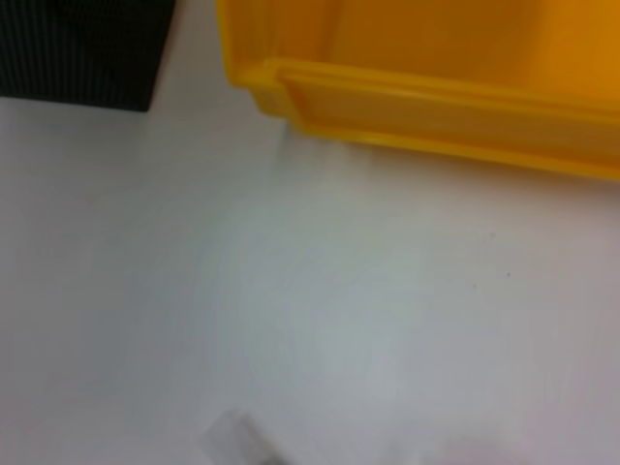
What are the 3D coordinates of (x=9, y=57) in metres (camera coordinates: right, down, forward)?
(-0.106, -0.061, 0.204)

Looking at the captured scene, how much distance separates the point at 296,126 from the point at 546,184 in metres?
0.090

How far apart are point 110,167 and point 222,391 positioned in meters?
0.097

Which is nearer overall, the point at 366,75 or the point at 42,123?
the point at 366,75

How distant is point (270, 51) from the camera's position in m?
0.168

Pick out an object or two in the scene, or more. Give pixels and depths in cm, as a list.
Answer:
- pen holder [88, 49]: 19.3 cm

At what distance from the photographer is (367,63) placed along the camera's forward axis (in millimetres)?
225

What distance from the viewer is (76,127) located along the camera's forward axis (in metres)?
0.236

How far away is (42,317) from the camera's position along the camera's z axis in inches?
8.58

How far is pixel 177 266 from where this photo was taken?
216mm

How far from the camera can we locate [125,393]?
0.680 feet

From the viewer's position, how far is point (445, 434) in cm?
19.1

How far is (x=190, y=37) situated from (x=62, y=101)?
57mm

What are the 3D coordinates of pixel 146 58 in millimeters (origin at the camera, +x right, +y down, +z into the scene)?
(-65, -67, 226)

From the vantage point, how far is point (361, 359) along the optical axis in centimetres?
20.0

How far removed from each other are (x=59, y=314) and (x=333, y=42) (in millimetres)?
145
